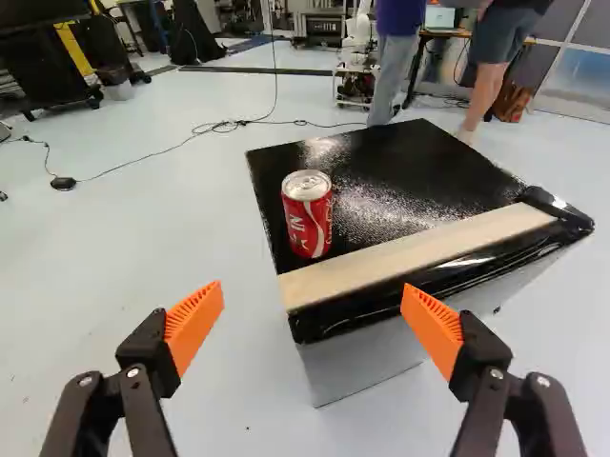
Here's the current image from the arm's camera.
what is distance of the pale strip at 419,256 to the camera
roughly 0.31 metres

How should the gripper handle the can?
Grip it gently around its sides and keep it upright so it isn't dented or tipped over.

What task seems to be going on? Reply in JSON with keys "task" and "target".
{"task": "reaching to grasp an object", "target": "red soda can"}

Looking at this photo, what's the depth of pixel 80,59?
roughly 3.13 metres

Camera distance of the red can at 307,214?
roughly 0.27 metres

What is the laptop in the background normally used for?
It is normally used for computing work, such as typing, browsing or running programs.

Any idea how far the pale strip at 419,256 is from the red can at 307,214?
roughly 0.16 metres

